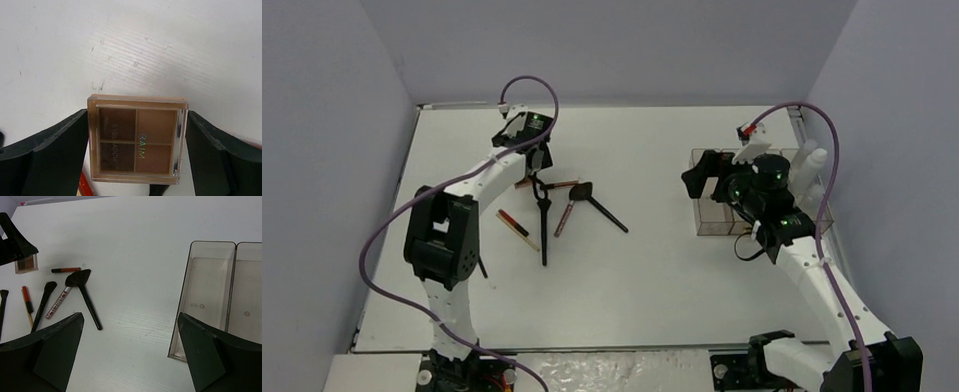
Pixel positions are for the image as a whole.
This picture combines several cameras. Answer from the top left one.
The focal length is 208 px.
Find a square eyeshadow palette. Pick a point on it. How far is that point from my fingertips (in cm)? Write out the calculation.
Where the fingertips would meet: at (137, 115), depth ≈ 14.9 cm
Square eyeshadow palette: at (137, 141), depth ≈ 14.3 cm
Forward = object depth - fingertip depth = 14.3 - 14.9 = -0.6 cm
Right of the fingertips ≈ 0.0 cm
Down from the fingertips ≈ 1.7 cm
Total distance = sqrt(forward^2 + right^2 + down^2) = sqrt((-0.6)^2 + 0.0^2 + 1.7^2) = 1.8 cm
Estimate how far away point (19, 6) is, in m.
0.229
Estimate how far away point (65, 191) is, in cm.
10.3
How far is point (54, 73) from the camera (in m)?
0.230
